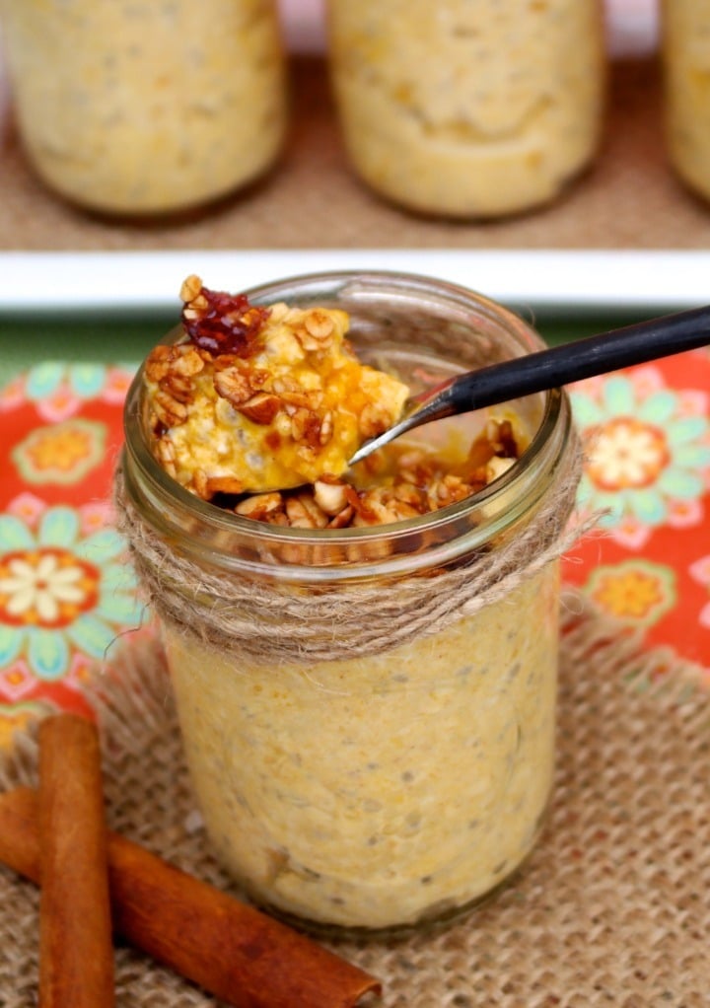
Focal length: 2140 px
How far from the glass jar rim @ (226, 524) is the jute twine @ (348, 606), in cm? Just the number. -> 2.4
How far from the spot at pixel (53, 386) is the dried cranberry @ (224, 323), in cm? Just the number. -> 17.7
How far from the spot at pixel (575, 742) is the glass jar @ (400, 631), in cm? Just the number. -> 10.2
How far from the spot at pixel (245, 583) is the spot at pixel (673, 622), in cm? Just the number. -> 14.1
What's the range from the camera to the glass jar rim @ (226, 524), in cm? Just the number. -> 34.4
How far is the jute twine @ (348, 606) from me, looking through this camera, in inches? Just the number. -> 13.4
